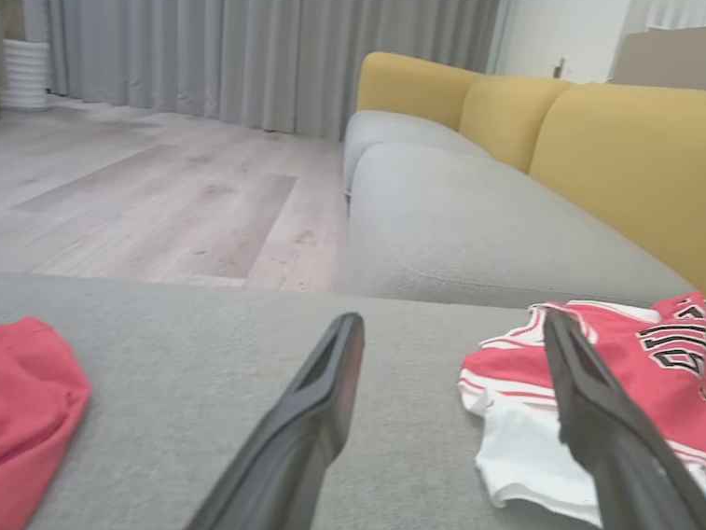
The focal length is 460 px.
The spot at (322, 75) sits 3.45 m from the camera.
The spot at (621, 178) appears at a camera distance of 1.01 m.
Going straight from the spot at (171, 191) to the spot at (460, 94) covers 1.63 m.
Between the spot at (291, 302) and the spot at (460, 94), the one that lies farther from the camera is the spot at (460, 94).
